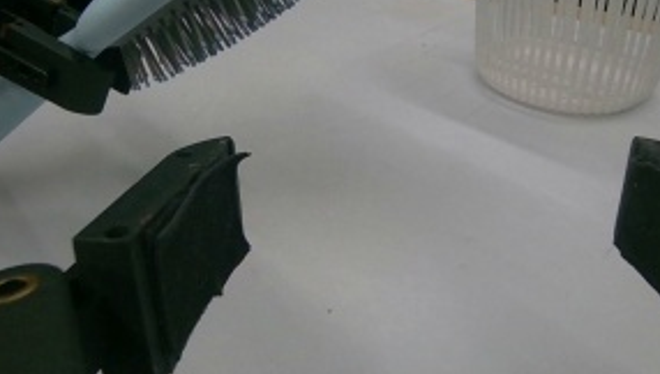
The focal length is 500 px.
### Work out how far the surface at (624, 354) is from the surface at (561, 287). Report lengths in inches.
1.4

### Which sits further from the lens, the surface at (391, 303) or the surface at (368, 232)?
surface at (368, 232)

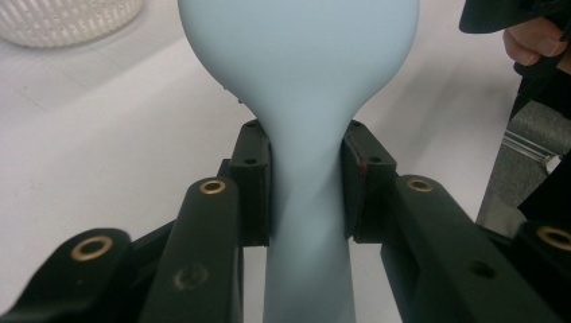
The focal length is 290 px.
### Work out how far the surface at (63, 191) is from the surface at (451, 211). Report lengths in inches.
7.7

### Which sits further from the lens, the surface at (533, 160) or the surface at (451, 211)?
surface at (533, 160)

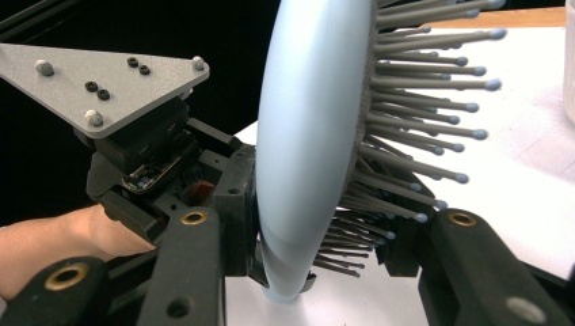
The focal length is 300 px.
### Work out how far the surface at (110, 93) is from the surface at (14, 110). Report lengths in inches.
31.8

### Which sits further from the lens, the surface at (120, 211) or the surface at (534, 143)?
surface at (534, 143)

